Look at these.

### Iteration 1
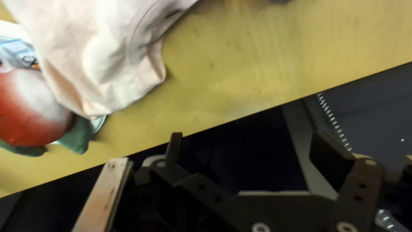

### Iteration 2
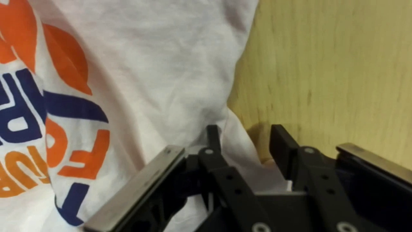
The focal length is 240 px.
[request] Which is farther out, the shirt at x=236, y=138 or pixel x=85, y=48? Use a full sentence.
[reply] Of the pair the shirt at x=236, y=138 and pixel x=85, y=48, the one farther out is the shirt at x=236, y=138.
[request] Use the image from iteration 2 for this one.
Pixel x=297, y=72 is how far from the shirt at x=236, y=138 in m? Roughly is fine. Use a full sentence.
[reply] Pixel x=297, y=72 lies at a distance from the shirt at x=236, y=138 of about 0.06 m.
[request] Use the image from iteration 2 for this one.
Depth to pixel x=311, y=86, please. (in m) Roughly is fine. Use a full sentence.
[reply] The distance between the camera and pixel x=311, y=86 comes out to 0.17 m.
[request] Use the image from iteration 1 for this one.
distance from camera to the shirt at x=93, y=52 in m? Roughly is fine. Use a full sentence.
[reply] Measured from the camera, the shirt at x=93, y=52 is 0.21 m away.
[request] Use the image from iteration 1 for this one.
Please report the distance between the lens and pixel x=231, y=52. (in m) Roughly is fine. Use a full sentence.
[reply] Seen from the camera, pixel x=231, y=52 lies at a depth of 0.25 m.
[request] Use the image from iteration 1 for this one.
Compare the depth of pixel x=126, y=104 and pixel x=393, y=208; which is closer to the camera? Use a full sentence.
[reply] The nearer to the camera, of pixel x=126, y=104 and pixel x=393, y=208, is pixel x=393, y=208.
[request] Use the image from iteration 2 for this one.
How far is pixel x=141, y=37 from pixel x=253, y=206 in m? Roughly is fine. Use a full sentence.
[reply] Pixel x=141, y=37 and pixel x=253, y=206 sit about 0.12 m from each other.
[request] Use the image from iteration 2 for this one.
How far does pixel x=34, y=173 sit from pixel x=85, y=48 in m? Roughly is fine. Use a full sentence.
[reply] The segment joining pixel x=85, y=48 and pixel x=34, y=173 has a length of 0.11 m.
